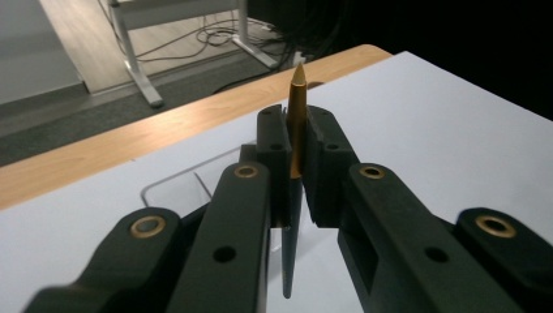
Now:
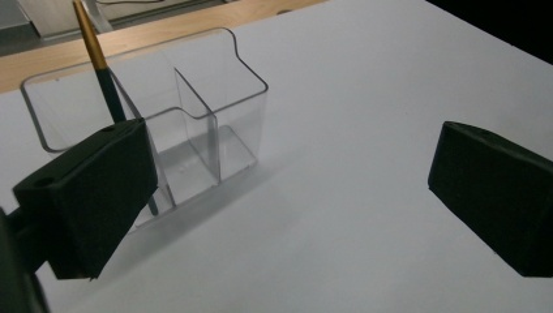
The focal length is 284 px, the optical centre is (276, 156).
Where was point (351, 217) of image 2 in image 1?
hidden
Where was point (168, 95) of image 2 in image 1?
hidden
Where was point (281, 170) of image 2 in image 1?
[321, 240]
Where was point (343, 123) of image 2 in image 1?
hidden
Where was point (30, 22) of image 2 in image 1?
[83, 82]
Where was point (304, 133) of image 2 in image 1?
hidden
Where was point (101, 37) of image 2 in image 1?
[160, 116]
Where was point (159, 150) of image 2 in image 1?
hidden
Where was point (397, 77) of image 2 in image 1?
[418, 145]
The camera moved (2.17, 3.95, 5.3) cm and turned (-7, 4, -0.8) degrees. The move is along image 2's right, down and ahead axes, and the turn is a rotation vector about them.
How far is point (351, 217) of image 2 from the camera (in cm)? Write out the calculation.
Same point in image 1: hidden, so can't triangulate
Depth ≈ 23.8 cm
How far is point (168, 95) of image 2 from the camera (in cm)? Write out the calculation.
Same point in image 1: hidden, so can't triangulate
Depth ≈ 21.6 cm
